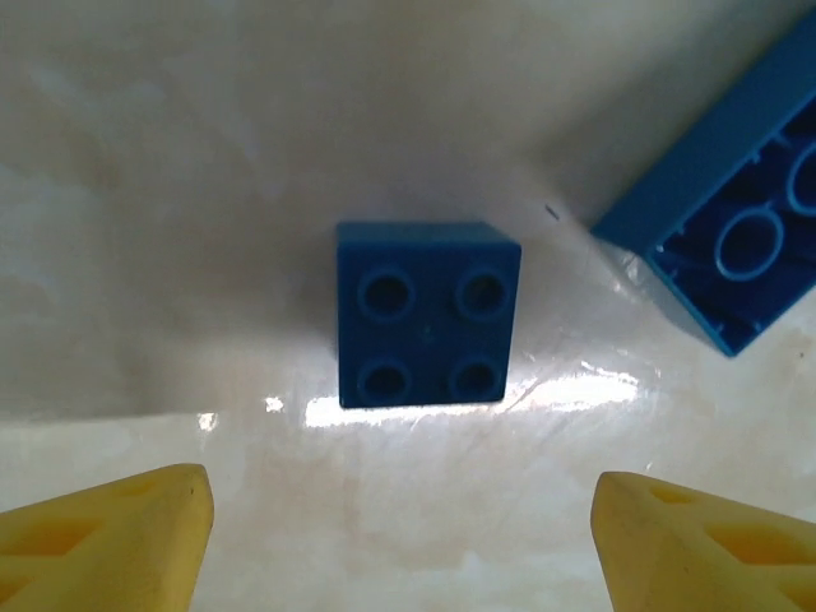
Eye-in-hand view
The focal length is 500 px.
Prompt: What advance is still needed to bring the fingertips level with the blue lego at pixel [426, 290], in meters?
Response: 0.008 m

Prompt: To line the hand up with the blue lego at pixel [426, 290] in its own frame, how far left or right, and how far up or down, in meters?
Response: right by 0.004 m, up by 0.038 m

